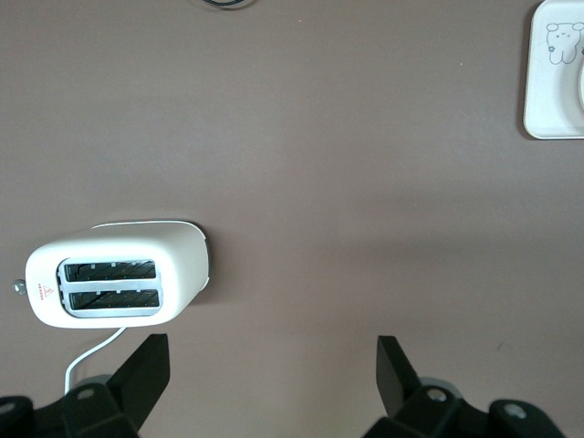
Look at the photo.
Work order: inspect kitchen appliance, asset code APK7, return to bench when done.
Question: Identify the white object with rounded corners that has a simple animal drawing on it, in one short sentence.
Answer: It looks like a white tray or dish, only partly in view.

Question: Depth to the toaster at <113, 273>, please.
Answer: Around 0.52m.

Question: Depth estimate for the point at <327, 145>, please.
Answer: About 0.61m.

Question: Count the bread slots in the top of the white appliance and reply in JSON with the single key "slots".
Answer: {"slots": 2}

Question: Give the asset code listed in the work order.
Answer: APK7

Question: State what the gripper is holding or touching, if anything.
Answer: The gripper isn't holding or touching anything.

